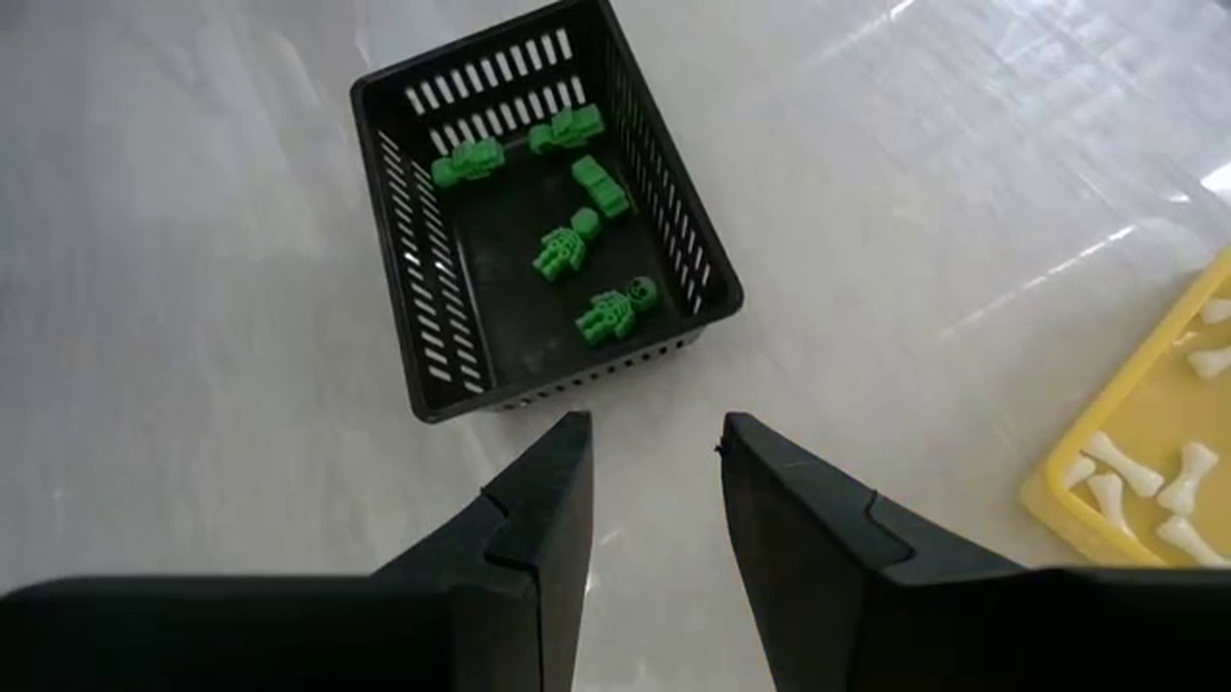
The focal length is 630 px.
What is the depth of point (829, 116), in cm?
28.1
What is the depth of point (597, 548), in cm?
23.0
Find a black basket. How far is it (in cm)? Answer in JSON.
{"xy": [497, 352], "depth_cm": 26.0}
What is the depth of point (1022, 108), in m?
0.267
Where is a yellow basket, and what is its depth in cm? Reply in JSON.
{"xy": [1160, 406], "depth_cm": 21.2}
